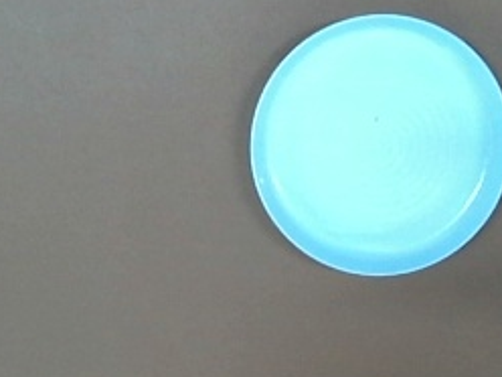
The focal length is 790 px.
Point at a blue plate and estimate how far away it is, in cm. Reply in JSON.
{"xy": [383, 120], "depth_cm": 56.6}
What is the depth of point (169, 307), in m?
0.61
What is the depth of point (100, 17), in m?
0.56
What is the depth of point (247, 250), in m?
0.60
